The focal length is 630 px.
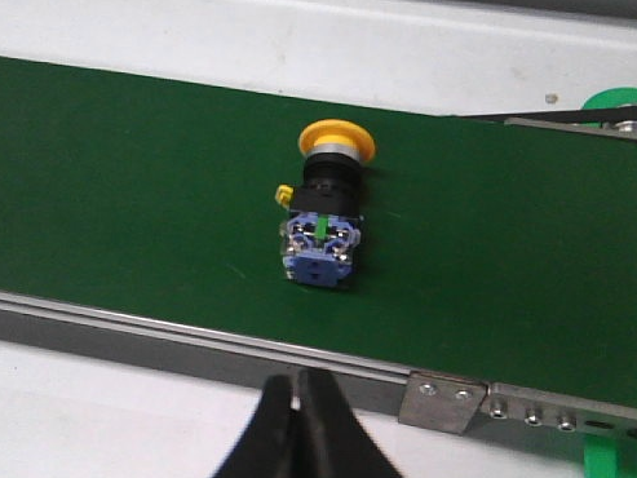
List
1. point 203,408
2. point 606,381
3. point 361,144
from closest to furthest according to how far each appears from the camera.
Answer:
point 606,381
point 361,144
point 203,408

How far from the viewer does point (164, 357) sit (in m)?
0.321

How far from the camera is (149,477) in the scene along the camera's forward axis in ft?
1.045

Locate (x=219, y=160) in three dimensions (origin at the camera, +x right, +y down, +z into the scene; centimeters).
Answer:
(-5.3, -4.2, 33.7)

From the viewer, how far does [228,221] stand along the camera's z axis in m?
0.318

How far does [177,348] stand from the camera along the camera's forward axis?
0.303m

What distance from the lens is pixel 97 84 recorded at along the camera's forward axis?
364mm

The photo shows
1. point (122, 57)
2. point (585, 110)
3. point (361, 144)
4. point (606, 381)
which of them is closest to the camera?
point (606, 381)

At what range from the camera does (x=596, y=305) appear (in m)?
0.296

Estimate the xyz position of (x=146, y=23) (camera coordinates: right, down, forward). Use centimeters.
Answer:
(-13.2, -16.5, 48.9)

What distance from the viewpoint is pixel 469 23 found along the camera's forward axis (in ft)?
1.603

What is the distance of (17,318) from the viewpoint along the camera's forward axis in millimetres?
330

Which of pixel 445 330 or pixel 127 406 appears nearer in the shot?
pixel 445 330

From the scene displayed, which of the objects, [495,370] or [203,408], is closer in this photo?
[495,370]

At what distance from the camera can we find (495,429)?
0.334m

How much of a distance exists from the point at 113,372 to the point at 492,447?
8.10 inches

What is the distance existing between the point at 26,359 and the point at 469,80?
342mm

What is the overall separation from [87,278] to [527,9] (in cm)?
38.4

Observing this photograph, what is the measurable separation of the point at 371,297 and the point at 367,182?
0.066 meters

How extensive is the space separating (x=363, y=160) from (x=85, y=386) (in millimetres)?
192

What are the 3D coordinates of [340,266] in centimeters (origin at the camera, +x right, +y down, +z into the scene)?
(1.0, 1.2, 28.3)

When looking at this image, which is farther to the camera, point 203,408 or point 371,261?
point 203,408

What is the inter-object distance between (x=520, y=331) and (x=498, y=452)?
0.078 metres
